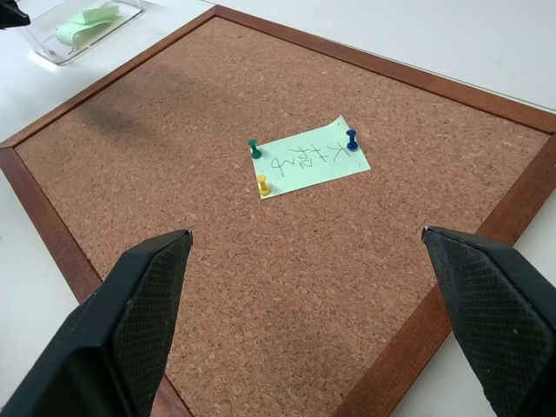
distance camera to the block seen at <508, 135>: no block visible
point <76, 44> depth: 44.8 cm
